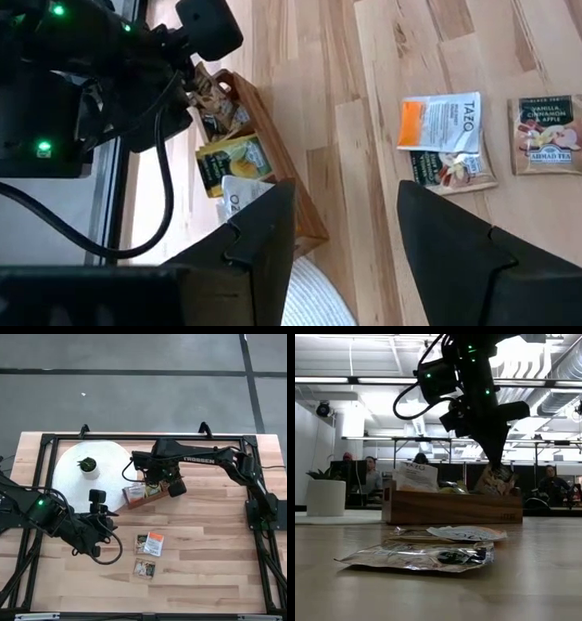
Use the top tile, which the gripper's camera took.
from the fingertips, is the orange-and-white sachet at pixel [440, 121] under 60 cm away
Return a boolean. True
